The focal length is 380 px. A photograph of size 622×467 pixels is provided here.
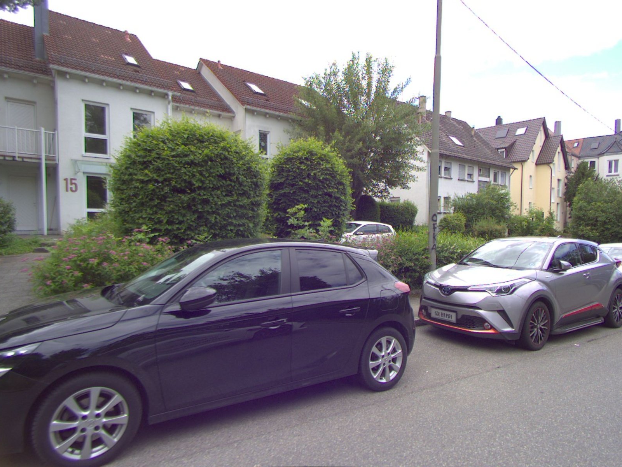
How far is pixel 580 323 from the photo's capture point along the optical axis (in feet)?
20.7

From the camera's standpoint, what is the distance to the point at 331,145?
403 inches

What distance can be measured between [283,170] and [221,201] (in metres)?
2.63

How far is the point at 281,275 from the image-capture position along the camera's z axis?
10.8 feet

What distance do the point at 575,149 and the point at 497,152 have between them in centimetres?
2775

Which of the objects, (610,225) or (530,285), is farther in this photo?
(610,225)

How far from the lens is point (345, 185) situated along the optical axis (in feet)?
33.4

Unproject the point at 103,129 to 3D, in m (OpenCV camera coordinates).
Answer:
(-8.41, -4.05, 15.67)

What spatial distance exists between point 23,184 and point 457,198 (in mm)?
26167

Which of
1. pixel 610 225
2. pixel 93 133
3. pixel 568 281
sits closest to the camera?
pixel 568 281

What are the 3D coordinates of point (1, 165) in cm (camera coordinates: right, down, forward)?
(-1194, -250, 1493)

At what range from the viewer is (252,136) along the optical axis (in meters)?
8.15

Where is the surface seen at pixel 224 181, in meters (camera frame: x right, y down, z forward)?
(-1.63, -0.94, 7.23)

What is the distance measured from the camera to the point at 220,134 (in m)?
7.25

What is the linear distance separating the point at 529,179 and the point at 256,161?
45799mm

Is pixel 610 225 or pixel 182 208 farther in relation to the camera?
pixel 610 225

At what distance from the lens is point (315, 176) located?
9318 millimetres

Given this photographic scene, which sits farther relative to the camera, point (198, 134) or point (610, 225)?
point (610, 225)

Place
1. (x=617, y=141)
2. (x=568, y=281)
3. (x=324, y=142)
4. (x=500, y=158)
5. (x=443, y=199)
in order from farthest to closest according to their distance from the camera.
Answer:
(x=617, y=141) → (x=500, y=158) → (x=443, y=199) → (x=324, y=142) → (x=568, y=281)

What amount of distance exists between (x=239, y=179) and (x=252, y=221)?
95 cm

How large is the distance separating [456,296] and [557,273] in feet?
5.25

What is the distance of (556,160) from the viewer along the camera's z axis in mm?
47124

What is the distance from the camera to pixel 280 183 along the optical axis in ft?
31.0
